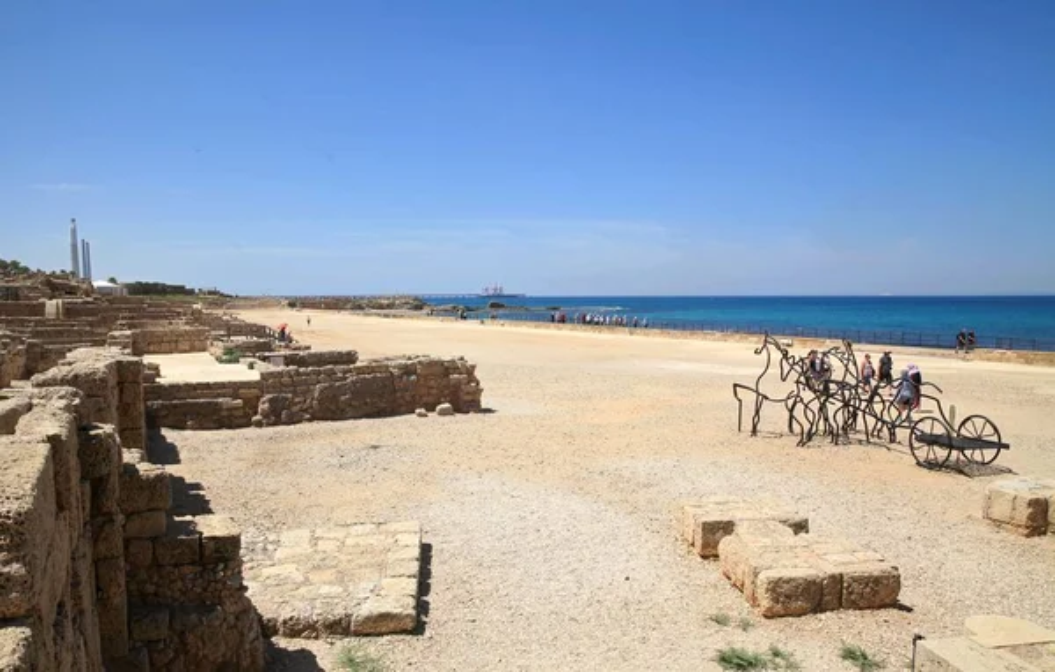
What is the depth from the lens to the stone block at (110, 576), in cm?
496.9
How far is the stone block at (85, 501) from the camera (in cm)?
471.5
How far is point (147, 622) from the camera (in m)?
5.309
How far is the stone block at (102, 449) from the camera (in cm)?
483.6
